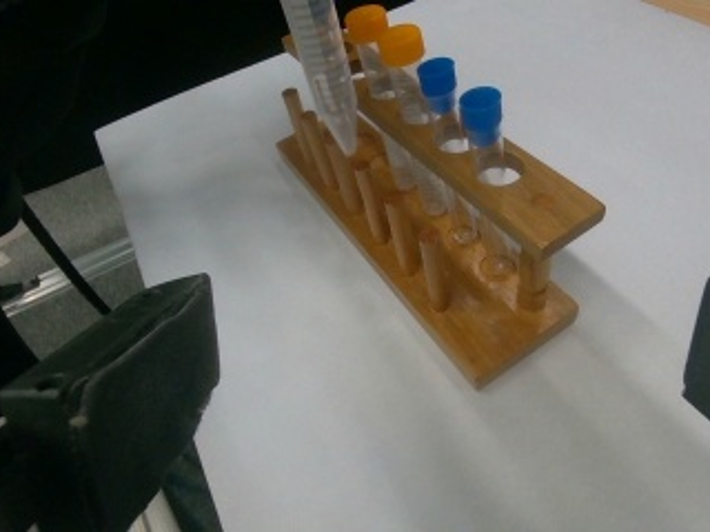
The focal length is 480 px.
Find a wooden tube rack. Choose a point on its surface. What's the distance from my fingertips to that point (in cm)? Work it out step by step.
Where the fingertips would meet: at (439, 293), depth: about 11.2 cm
Wooden tube rack: at (489, 315), depth: about 24.8 cm
Ahead = object depth - fingertip depth = 24.8 - 11.2 = 13.6 cm
Right of the fingertips: about 3.7 cm
Down from the fingertips: about 1.9 cm
Total distance = sqrt(ahead^2 + right^2 + down^2) = sqrt(13.6^2 + 3.7^2 + 1.9^2) = 14.2 cm
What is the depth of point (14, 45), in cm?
27.6
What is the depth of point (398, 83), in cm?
22.8
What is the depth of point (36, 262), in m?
1.286
